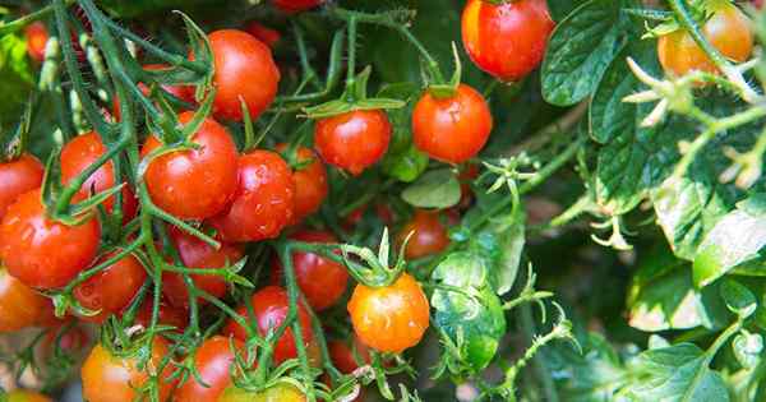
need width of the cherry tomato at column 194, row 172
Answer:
about 28 mm
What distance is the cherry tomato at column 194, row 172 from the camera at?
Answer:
about 409 mm
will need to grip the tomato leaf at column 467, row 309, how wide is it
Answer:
about 20 mm
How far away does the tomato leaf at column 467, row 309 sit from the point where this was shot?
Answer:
about 461 mm
